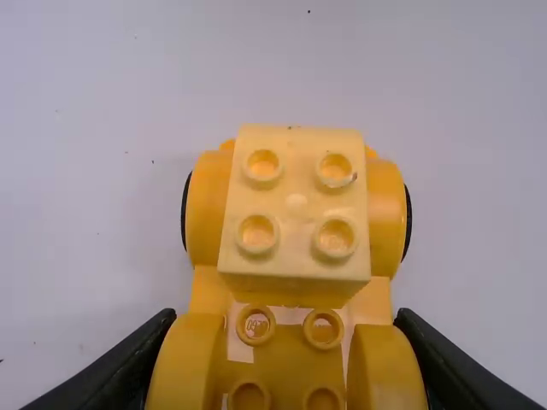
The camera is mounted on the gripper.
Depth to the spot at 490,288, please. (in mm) 105 mm
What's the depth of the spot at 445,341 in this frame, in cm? 7.3 cm
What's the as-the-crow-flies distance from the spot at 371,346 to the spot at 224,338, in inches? 1.3 in
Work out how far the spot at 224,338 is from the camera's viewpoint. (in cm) 7.9 cm
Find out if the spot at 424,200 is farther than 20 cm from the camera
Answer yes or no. No
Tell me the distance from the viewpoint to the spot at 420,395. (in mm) 66 mm
